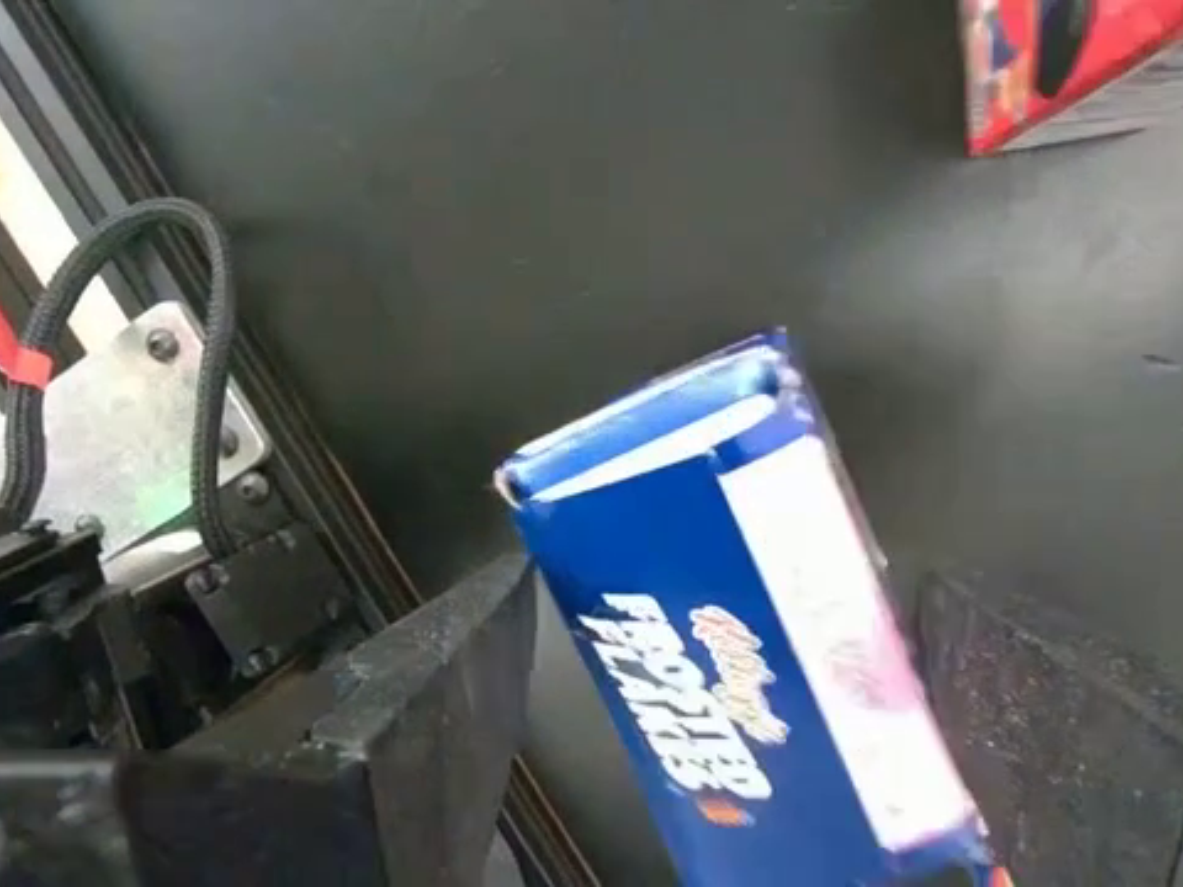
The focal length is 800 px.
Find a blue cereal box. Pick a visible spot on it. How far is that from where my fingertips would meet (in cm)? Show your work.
Where the fingertips would meet: pixel (729, 590), depth: about 11.0 cm
Blue cereal box: pixel (688, 518), depth: about 9.8 cm
Ahead = object depth - fingertip depth = 9.8 - 11.0 = -1.2 cm
Right of the fingertips: about -0.6 cm
Down from the fingertips: about -1.1 cm
Straight-line distance = sqrt(ahead^2 + right^2 + down^2) = sqrt((-1.2)^2 + (-0.6)^2 + (-1.1)^2) = 1.7 cm
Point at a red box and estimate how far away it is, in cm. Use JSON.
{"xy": [1083, 65], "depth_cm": 12.3}
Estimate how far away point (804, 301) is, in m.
0.213
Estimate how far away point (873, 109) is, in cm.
20.1
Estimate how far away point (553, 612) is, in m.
0.238
